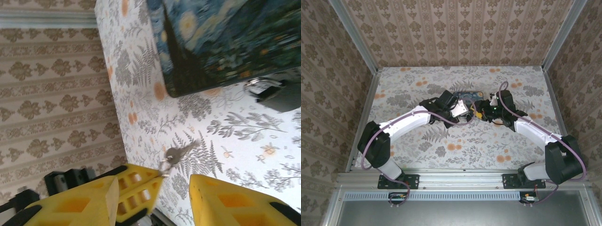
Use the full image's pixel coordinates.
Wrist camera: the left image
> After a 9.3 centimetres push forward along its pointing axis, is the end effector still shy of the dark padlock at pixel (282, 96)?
nope
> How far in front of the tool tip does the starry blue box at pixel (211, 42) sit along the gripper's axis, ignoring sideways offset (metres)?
Still 0.08 metres.
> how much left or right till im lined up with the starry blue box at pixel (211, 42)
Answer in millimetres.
Approximately 46 millimetres to the right.
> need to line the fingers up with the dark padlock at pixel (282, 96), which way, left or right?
Looks like right.
